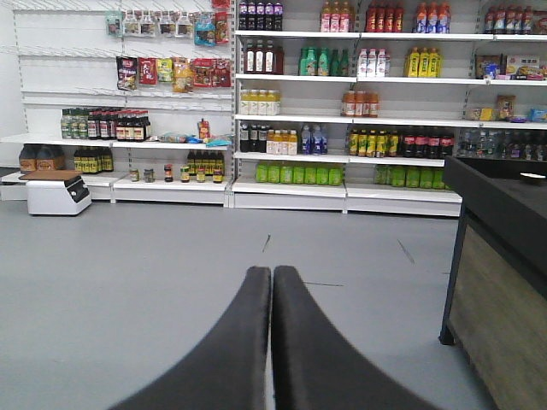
Is the dark worktop at (511, 198) in front of the point at (376, 101), as seen from the camera? Return JSON. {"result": true}
distance camera the point at (60, 353)
[m] Return JSON. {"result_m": 1.58}
quick q: the point at (494, 200) farther from cam than the point at (227, 190)? Return JSON. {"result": false}
The point at (60, 353) from the dark worktop at (511, 198), distance? [m] Return JSON. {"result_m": 1.59}
